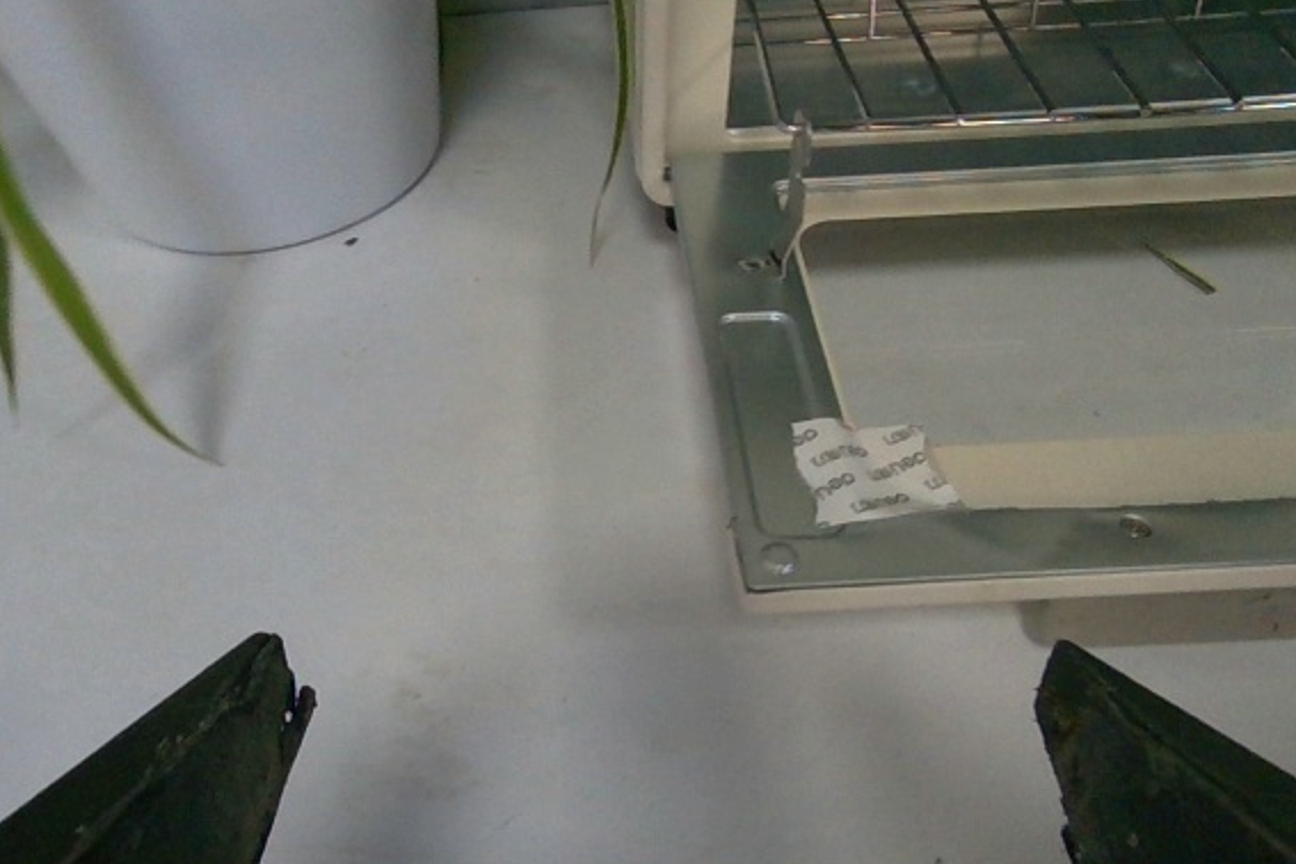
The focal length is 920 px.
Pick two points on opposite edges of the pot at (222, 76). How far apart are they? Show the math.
Real size: about 13.9 cm
Opposite edges: (24, 97), (437, 97)
Apparent size = 437 - 24 = 413 px
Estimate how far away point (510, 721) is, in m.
0.208
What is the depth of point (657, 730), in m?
0.205
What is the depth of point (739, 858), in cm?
18.5
